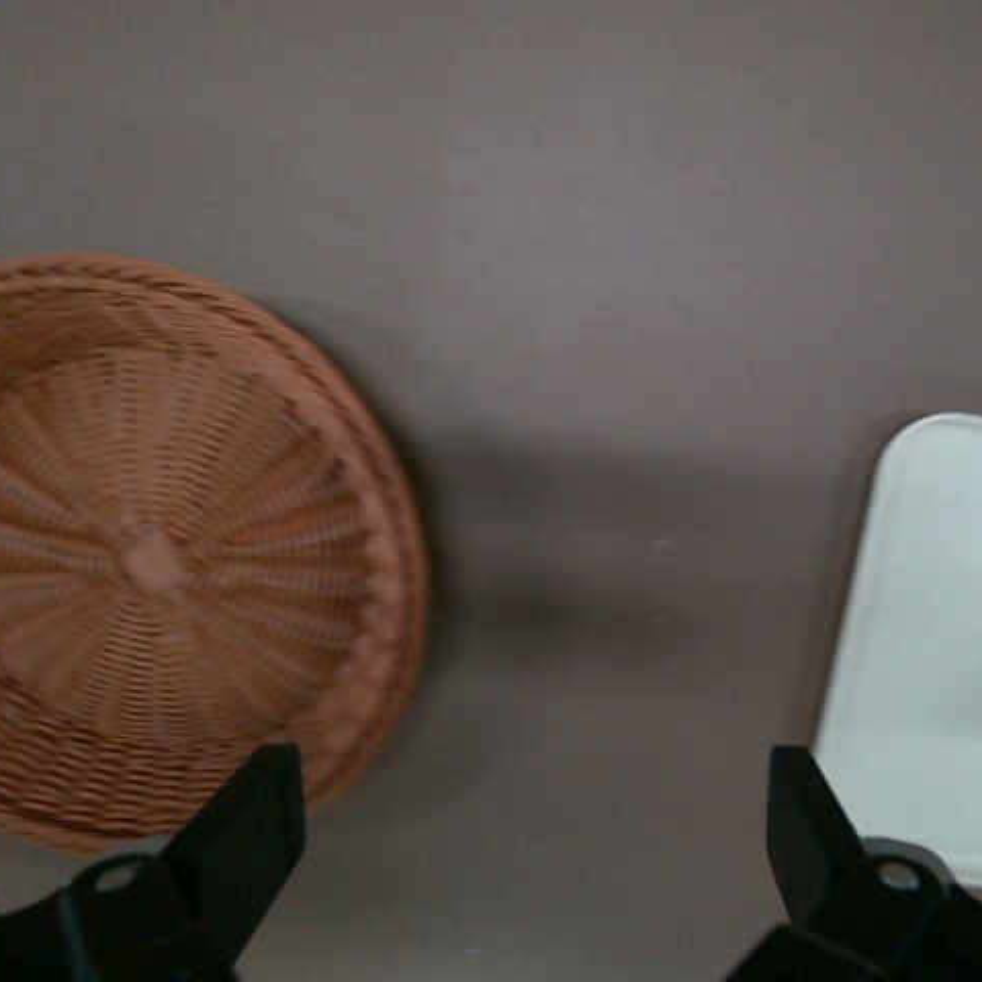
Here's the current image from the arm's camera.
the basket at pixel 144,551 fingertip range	33 centimeters
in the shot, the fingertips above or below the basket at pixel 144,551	below
